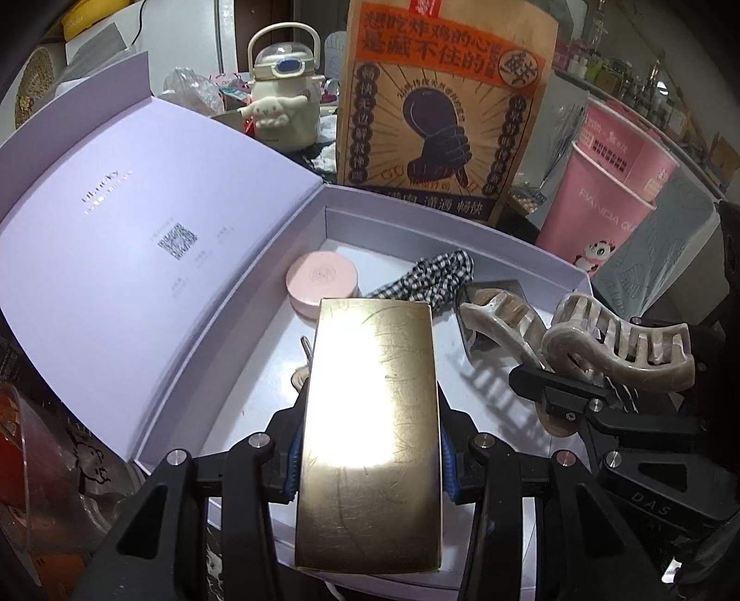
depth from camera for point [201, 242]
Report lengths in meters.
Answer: 0.139 meters.
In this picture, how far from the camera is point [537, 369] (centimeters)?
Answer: The camera is 11.7 centimeters from point [537, 369].
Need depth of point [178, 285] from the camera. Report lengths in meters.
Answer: The depth is 0.126 meters.
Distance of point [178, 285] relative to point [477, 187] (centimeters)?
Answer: Somewhere around 23.4 centimeters.
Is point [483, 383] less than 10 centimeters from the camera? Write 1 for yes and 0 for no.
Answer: 0
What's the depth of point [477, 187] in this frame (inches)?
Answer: It's 8.5 inches away.
